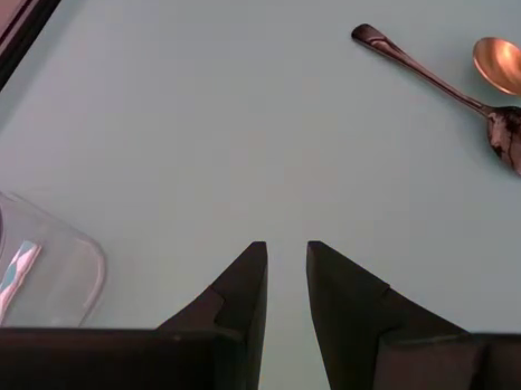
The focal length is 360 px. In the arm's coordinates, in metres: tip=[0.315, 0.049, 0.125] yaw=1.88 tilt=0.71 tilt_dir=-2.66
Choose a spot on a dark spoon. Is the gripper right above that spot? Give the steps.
Dark spoon: pixel (520, 133)
Spot straight below the gripper: (300, 292)
Gap right in the picture ≈ 0.144 m
Gap up in the picture ≈ 0.094 m
Picture right, in the arm's axes = (cos(yaw), sin(yaw)) = (cos(1.88), sin(1.88)) = (-0.304, 0.953)
Picture up, in the arm's axes = (-sin(yaw), cos(yaw)) = (-0.953, -0.304)
Move = gap right × picture right + gap up × picture up = 0.144 × (-0.304, 0.953) + 0.094 × (-0.953, -0.304) = (-0.133, 0.109) m
New position = tip + move = (0.315, 0.049) + (-0.133, 0.109) = (0.182, 0.158) m
Length of the move = √((-0.133)² + 0.109²) = 0.172 m
Lined up (within 0.02 m)? 0.172 ≥ 0.02, so no
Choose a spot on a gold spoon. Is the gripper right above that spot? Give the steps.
Gold spoon: pixel (508, 67)
Spot straight below the gripper: (300, 292)
Gap right in the picture ≈ 0.143 m
Gap up in the picture ≈ 0.137 m
Picture right, in the arm's axes = (cos(yaw), sin(yaw)) = (cos(1.88), sin(1.88)) = (-0.304, 0.953)
Picture up, in the arm's axes = (-sin(yaw), cos(yaw)) = (-0.953, -0.304)
Move = gap right × picture right + gap up × picture up = 0.143 × (-0.304, 0.953) + 0.137 × (-0.953, -0.304) = (-0.174, 0.095) m
New position = tip + move = (0.315, 0.049) + (-0.174, 0.095) = (0.141, 0.144) m
Length of the move = √((-0.174)² + 0.095²) = 0.198 m
Lined up (within 0.02 m)? 0.198 ≥ 0.02, so no
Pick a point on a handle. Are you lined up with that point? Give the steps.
Handle: pixel (366, 34)
Spot straight below the gripper: (300, 292)
Gap right in the picture ≈ 0.060 m
Gap up in the picture ≈ 0.189 m
Picture right, in the arm's axes = (cos(yaw), sin(yaw)) = (cos(1.88), sin(1.88)) = (-0.304, 0.953)
Picture up, in the arm's axes = (-sin(yaw), cos(yaw)) = (-0.953, -0.304)
Move = gap right × picture right + gap up × picture up = 0.060 × (-0.304, 0.953) + 0.189 × (-0.953, -0.304) = (-0.198, 0.000) m
New position = tip + move = (0.315, 0.049) + (-0.198, 0.000) = (0.117, 0.049) m
Length of the move = √((-0.198)² + 0.000²) = 0.198 m
Lined up (within 0.02 m)? 0.198 ≥ 0.02, so no
